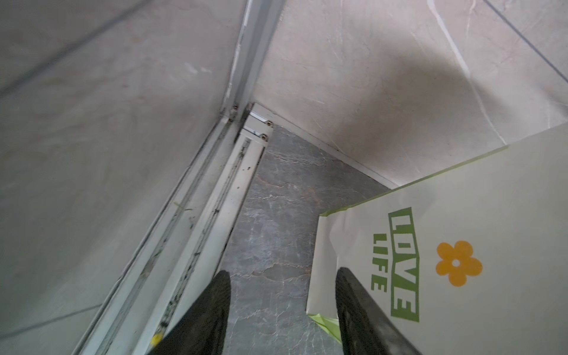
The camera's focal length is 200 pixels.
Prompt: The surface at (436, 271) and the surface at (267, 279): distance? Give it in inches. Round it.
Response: 6

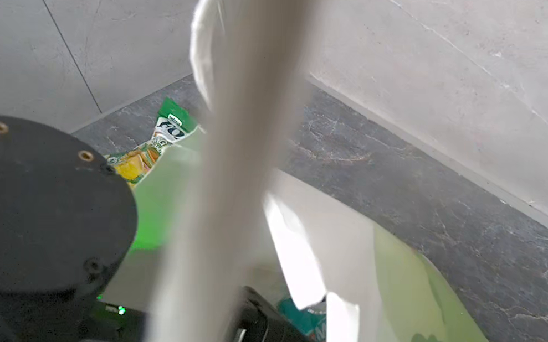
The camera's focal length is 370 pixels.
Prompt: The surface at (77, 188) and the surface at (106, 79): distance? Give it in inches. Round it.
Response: 25

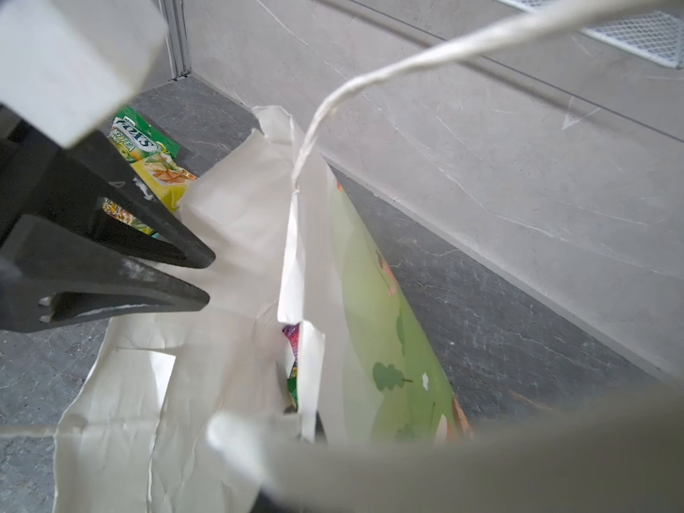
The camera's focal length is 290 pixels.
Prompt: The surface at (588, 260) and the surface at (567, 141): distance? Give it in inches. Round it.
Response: 7

